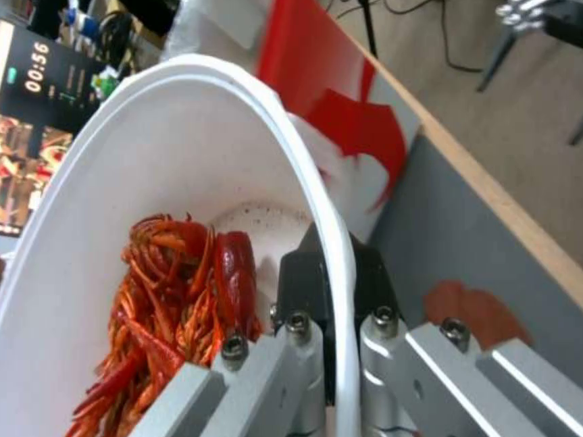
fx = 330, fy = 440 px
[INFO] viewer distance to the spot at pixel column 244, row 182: 23 cm
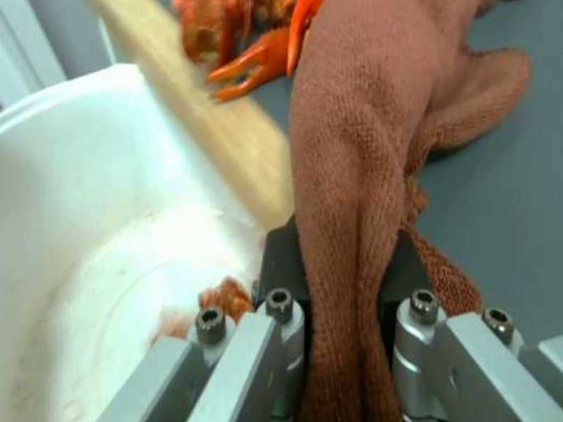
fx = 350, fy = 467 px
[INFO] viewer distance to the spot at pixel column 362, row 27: 12 cm
